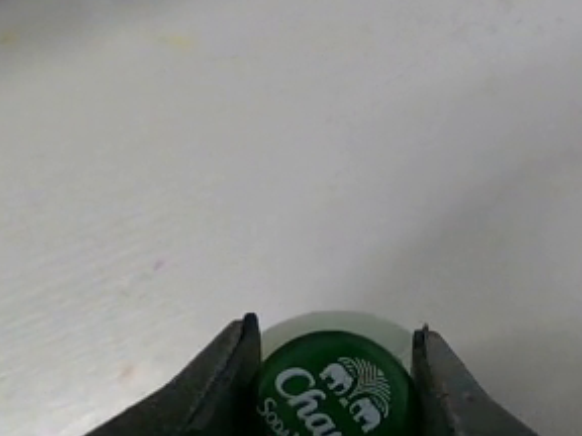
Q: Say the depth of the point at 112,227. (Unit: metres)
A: The camera sees the point at 112,227 at a depth of 0.316 metres.
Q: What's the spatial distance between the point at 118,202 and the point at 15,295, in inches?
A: From the point at 118,202 to the point at 15,295 it is 2.0 inches.
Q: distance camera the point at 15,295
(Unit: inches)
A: From the viewpoint of this photo, the point at 15,295 is 12.2 inches away.
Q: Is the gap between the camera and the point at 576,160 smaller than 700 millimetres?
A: yes
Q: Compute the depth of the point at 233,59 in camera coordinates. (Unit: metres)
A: In this image, the depth of the point at 233,59 is roughly 0.333 metres.
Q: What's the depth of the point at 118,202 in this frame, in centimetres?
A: The camera is separated from the point at 118,202 by 31.9 centimetres.
